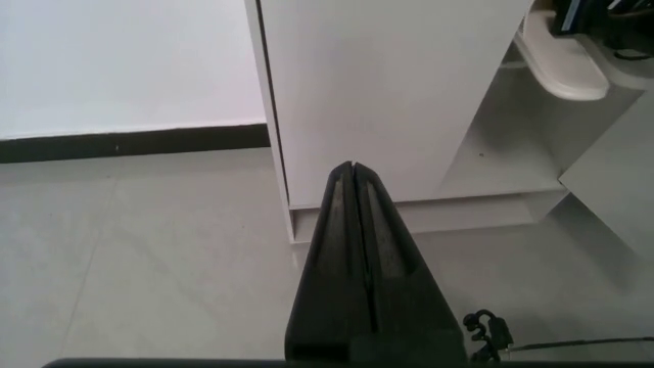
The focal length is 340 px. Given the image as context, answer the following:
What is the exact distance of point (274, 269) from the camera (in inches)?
21.22

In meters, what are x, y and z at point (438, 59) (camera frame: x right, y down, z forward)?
(0.102, -0.114, 0.295)

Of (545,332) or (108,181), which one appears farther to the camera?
(108,181)

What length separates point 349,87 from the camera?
0.309 m

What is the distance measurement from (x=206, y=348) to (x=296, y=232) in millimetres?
212

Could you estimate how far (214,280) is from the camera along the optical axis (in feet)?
1.726

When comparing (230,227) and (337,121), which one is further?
(230,227)

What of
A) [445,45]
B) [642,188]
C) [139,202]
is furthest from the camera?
[139,202]

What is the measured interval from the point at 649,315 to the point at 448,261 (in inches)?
11.93

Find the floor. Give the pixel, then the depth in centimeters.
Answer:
(133, 256), 54.5 centimeters

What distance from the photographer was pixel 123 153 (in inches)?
25.08

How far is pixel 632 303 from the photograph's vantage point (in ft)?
1.685

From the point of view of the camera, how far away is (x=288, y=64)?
284mm

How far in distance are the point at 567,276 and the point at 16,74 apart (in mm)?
916

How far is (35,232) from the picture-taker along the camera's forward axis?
22.18 inches

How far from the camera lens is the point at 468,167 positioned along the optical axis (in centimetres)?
49.2

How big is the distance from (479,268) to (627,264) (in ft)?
0.824

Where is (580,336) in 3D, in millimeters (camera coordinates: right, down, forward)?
(379, 217, 486)
